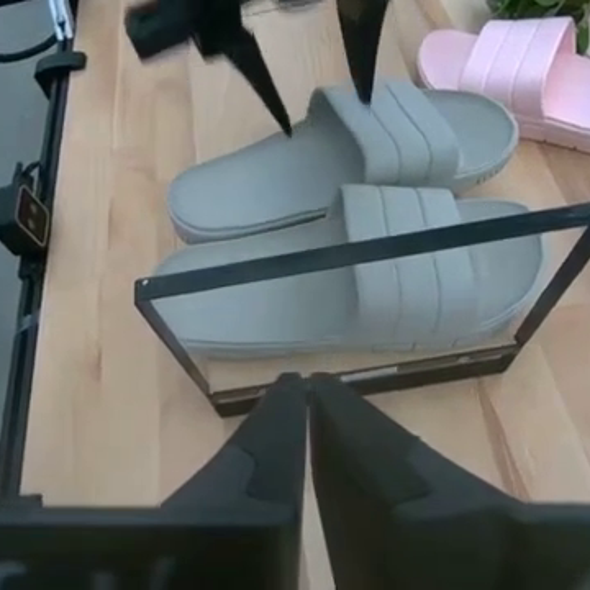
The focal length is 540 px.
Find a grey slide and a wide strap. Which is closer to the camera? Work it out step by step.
Grey slide: pixel (431, 138), depth ≈ 36.2 cm
Wide strap: pixel (518, 46), depth ≈ 45.5 cm
Comparison: 36.2 < 45.5
Closer: grey slide
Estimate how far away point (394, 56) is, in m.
0.555
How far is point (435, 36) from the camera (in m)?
0.517
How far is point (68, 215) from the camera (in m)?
0.514
